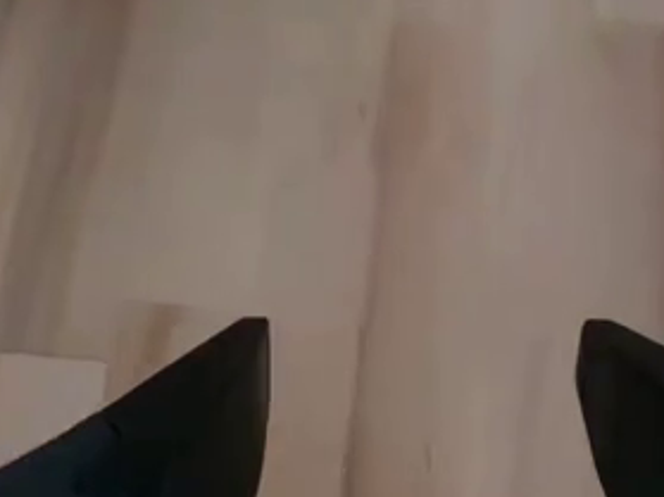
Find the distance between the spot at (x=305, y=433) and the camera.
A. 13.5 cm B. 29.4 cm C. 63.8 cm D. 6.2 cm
B
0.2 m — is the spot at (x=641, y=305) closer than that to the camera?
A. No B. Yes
A
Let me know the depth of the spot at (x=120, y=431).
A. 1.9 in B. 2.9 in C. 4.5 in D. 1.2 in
B
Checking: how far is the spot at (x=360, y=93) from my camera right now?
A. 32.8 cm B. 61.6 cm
A
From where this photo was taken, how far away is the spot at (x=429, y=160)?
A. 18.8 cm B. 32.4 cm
B
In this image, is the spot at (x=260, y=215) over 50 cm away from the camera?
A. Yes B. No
B
